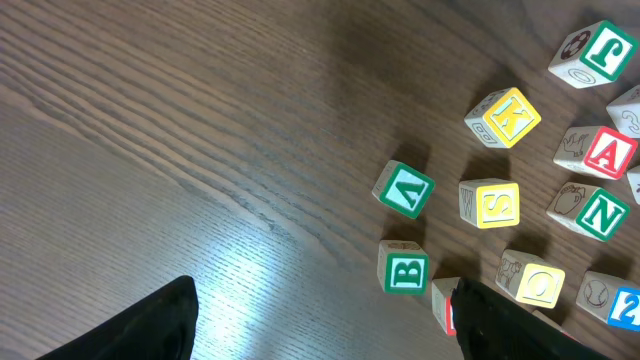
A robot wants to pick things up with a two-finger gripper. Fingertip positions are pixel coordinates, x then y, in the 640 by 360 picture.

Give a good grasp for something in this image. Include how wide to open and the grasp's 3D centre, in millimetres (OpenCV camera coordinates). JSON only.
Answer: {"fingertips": [[498, 307], [551, 243]], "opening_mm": 65, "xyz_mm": [160, 75, 254]}

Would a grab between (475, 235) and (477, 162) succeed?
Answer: Yes

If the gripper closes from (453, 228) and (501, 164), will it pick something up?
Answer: Yes

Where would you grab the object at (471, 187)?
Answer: [[441, 205], [522, 191]]

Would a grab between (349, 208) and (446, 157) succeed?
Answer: Yes

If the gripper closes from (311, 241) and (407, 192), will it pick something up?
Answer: No

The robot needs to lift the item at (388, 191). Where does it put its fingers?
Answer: [[367, 169], [429, 202]]

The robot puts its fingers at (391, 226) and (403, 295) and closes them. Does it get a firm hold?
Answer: Yes

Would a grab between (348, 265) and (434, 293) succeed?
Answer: No

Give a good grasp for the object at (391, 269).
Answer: [[364, 259], [431, 261]]

